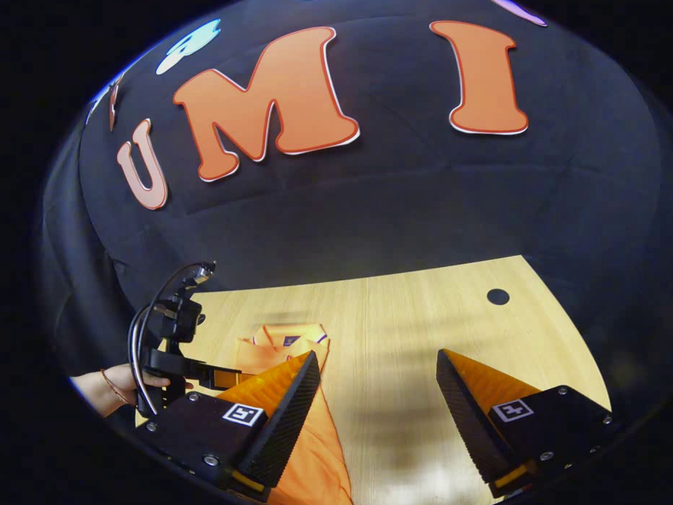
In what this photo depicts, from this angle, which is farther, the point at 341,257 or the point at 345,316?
the point at 341,257

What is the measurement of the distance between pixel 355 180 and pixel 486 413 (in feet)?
1.40

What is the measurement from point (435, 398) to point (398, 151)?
478 millimetres

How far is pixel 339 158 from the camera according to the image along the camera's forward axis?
0.39 meters

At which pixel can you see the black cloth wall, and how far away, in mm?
(370, 209), 461 mm

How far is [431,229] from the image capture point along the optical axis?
47.6 centimetres

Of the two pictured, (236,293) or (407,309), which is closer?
(407,309)

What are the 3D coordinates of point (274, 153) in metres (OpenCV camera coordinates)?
(-0.122, -0.209, 0.392)

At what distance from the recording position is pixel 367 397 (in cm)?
31.8

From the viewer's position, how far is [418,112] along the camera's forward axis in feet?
1.00

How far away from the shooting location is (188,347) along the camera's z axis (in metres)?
0.53

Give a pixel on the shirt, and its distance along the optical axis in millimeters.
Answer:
(283, 340), 484 millimeters

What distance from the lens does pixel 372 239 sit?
517 mm

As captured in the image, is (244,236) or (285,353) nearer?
(285,353)

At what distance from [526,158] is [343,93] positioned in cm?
37.1

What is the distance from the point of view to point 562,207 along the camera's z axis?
0.35 metres

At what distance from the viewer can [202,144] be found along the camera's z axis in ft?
1.24

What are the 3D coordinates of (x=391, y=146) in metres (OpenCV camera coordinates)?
(0.090, -0.210, 0.358)

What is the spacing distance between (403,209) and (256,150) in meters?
0.32
